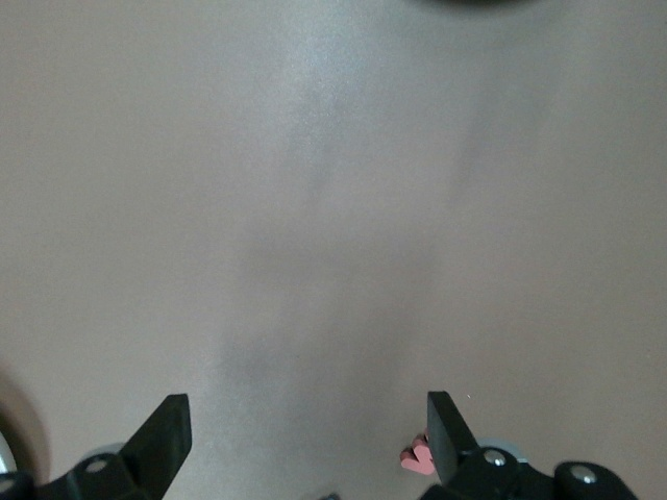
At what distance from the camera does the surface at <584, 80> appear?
~27.1 centimeters
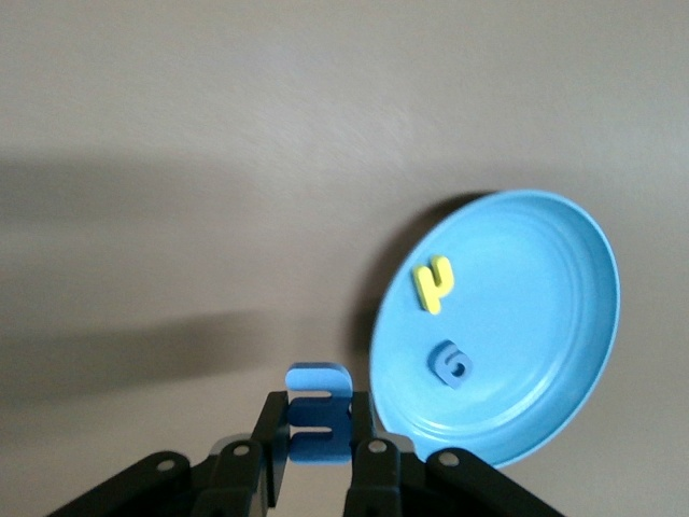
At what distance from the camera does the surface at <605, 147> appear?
~29.8 centimeters
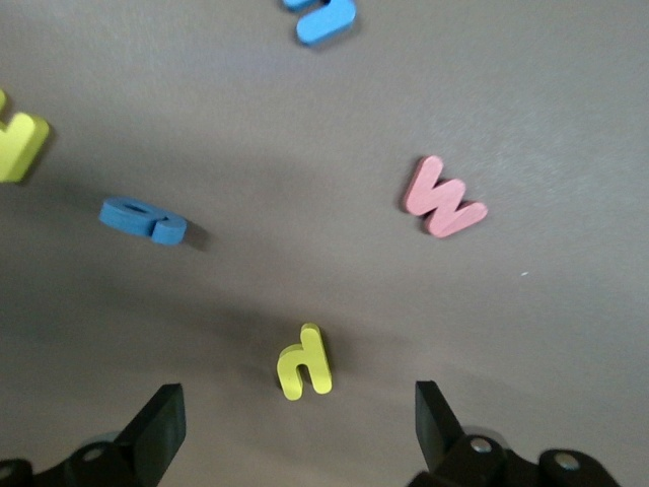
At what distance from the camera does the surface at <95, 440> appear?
~19.6 centimeters
